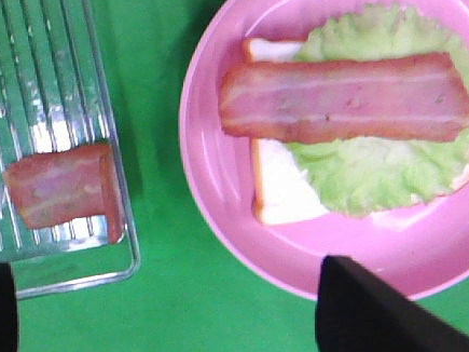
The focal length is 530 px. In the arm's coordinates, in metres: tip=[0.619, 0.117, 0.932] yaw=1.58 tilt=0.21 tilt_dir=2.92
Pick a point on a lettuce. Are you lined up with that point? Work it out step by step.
Lettuce: pixel (361, 175)
Spot straight below the gripper: (140, 155)
Offset right in the picture ≈ 0.123 m
Offset up in the picture ≈ -0.005 m
Picture right, in the arm's axes = (cos(yaw), sin(yaw)) = (cos(1.58), sin(1.58)) = (-0.009, 1.000)
Picture up, in the arm's axes = (-sin(yaw), cos(yaw)) = (-1.000, -0.009)
Move = offset right * picture right + offset up * picture up = 0.123 * (-0.009, 1.000) + (-0.005) * (-1.000, -0.009) = (0.004, 0.123) m
Goal = tip + move = (0.619, 0.117) + (0.004, 0.123) = (0.623, 0.240) m
Distance to move = sqrt(0.004^2 + 0.123^2) = 0.123 m
Lined up (within 0.02 m)? 0.123 >= 0.02, so no
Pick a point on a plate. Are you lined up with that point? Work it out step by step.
Plate: pixel (421, 247)
Spot straight below the gripper: (140, 155)
Offset right in the picture ≈ 0.169 m
Offset up in the picture ≈ -0.052 m
Picture right, in the arm's axes = (cos(yaw), sin(yaw)) = (cos(1.58), sin(1.58)) = (-0.009, 1.000)
Picture up, in the arm's axes = (-sin(yaw), cos(yaw)) = (-1.000, -0.009)
Move = offset right * picture right + offset up * picture up = 0.169 * (-0.009, 1.000) + (-0.052) * (-1.000, -0.009) = (0.050, 0.169) m
Goal = tip + move = (0.619, 0.117) + (0.050, 0.169) = (0.669, 0.286) m
Distance to move = sqrt(0.050^2 + 0.169^2) = 0.176 m
Lined up (within 0.02 m)? 0.176 >= 0.02, so no
